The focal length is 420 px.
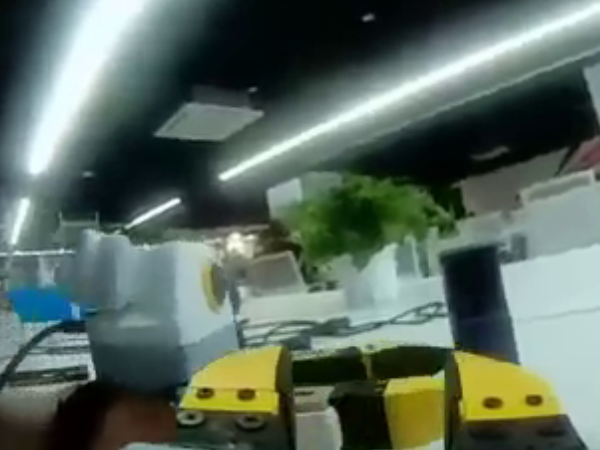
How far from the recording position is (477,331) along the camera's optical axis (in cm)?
19.3

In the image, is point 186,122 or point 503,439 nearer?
point 503,439

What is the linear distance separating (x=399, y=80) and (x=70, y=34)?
122.87 inches

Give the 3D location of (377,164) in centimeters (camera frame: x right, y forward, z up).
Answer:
(98.4, 525.8, 76.8)

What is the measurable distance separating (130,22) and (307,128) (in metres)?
2.467

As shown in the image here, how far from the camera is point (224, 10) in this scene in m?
2.725

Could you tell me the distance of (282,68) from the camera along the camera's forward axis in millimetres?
3576

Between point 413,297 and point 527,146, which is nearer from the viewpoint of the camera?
point 413,297

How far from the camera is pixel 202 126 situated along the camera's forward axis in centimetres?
422.3

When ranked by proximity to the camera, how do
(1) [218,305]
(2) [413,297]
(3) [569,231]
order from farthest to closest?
(3) [569,231] → (2) [413,297] → (1) [218,305]

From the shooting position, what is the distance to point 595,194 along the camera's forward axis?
3.663ft

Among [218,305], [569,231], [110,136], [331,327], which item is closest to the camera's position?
[218,305]

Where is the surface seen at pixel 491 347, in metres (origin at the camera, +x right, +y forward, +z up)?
(0.091, 0.189, -0.064)

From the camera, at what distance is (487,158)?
4.962 metres

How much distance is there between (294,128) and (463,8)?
2.407m

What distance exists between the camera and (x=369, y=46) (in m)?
3.376

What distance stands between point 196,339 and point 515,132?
5542 mm

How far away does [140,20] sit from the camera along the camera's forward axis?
2.672 metres

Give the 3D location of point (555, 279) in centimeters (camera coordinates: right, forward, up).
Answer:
(43.8, 64.2, -11.2)

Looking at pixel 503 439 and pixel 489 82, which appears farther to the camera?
pixel 489 82

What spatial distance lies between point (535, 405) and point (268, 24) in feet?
10.746

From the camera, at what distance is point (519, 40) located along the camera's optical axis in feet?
10.579

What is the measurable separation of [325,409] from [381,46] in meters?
3.696
